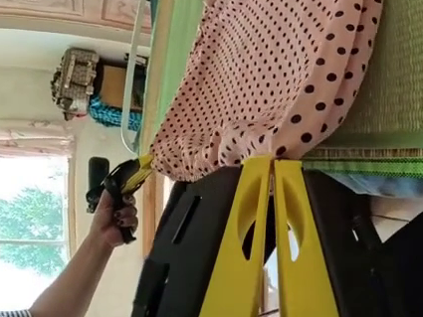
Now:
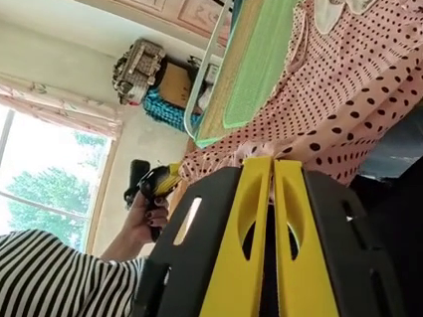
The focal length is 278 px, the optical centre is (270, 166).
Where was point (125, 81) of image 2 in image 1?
[64, 98]
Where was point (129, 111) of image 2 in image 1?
[78, 124]
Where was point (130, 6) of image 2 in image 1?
[50, 18]
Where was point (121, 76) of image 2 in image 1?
[59, 92]
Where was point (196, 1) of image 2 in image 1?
out of view
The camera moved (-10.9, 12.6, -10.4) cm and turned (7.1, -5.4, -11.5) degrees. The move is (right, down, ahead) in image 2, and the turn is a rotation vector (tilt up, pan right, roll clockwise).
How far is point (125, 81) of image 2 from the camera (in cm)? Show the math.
In image 1: (64, 98)
Lens distortion: too large to triangulate
Depth by eye ≈ 225.4 cm
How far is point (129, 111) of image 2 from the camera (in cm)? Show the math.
In image 1: (78, 124)
Lens distortion: too large to triangulate
Depth by eye ≈ 294.5 cm
